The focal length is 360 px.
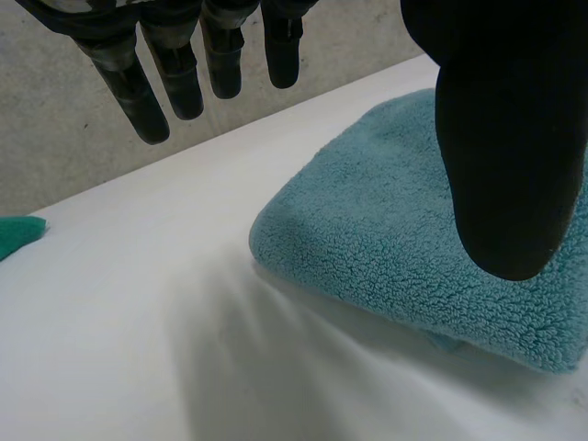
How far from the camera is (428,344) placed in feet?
0.649

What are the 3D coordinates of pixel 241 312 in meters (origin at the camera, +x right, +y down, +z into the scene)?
(-0.038, 0.063, 0.253)

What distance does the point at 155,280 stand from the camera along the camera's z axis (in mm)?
318

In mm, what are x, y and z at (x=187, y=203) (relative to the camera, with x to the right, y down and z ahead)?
(-132, -25, 445)

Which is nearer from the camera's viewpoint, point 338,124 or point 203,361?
point 203,361

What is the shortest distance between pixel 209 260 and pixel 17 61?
48.7cm

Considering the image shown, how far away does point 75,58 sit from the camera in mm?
566

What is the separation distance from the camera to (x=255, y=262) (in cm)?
30.1

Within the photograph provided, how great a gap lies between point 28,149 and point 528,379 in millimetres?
711

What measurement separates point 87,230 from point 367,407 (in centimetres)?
42.7

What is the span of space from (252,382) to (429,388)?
0.095m

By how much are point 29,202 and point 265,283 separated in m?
0.549

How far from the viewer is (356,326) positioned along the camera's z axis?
0.219 meters

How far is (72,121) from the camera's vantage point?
594mm

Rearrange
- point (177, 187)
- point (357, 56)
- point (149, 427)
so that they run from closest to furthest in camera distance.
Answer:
1. point (149, 427)
2. point (177, 187)
3. point (357, 56)

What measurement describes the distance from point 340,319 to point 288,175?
242 mm

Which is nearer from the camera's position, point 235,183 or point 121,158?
point 235,183

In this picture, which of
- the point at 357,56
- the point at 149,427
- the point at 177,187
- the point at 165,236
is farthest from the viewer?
the point at 357,56

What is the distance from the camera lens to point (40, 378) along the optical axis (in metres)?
0.249

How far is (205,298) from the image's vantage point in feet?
0.911

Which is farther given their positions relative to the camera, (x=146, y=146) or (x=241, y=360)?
(x=146, y=146)

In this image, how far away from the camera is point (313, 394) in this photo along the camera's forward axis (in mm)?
188

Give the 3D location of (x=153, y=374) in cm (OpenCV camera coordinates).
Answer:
(-8.9, 9.5, 22.6)
